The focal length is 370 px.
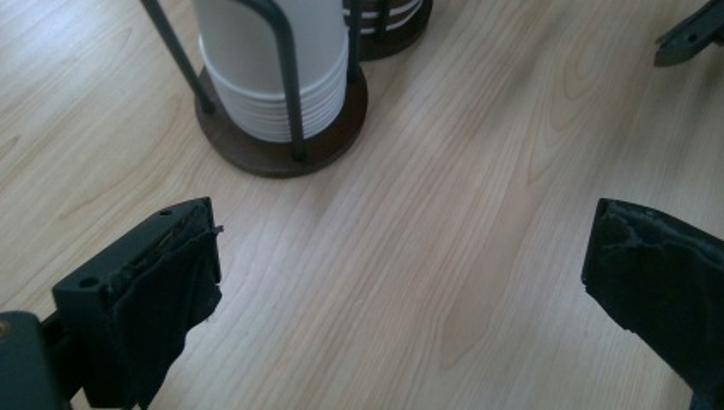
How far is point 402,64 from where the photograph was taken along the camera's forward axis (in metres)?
0.26

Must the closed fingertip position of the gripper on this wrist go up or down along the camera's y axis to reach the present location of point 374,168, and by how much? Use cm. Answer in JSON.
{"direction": "up", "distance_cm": 2.5}

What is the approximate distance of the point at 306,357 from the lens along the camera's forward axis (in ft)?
0.64

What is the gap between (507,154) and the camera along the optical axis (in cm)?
24.3

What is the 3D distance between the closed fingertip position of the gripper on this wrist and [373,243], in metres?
0.11

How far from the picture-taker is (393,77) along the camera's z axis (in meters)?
0.26

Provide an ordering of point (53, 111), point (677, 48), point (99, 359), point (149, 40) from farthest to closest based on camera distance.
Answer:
point (149, 40) > point (53, 111) > point (677, 48) > point (99, 359)

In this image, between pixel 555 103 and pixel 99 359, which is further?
pixel 555 103

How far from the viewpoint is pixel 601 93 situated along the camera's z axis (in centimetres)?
26.6

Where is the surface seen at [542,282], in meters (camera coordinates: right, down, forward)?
(0.106, 0.046, 0.217)

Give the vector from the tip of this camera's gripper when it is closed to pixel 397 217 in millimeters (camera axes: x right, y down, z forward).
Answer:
(11, 6, 111)

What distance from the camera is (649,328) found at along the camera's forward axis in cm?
6.8

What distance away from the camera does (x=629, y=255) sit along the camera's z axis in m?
0.07

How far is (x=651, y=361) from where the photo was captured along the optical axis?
207 millimetres

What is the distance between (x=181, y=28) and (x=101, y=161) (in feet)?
0.36

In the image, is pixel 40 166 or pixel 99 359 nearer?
pixel 99 359

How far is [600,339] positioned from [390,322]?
4.74 inches

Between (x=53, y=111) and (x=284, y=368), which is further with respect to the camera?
(x=53, y=111)

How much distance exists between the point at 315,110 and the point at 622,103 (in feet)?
0.73

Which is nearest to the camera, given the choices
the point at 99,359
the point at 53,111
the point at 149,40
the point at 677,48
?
the point at 99,359

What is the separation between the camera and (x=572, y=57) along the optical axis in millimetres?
275

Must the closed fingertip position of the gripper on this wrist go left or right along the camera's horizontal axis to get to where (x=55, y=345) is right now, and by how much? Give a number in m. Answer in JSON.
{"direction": "left", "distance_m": 0.057}

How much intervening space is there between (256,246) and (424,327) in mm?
104

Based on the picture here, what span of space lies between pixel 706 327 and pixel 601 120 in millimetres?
240

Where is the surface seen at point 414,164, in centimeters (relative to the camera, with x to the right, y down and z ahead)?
(3.3, -2.5, 23.5)

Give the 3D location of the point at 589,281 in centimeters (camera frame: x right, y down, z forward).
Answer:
(4.9, 1.6, 7.8)

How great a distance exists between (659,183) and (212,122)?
29.1 cm
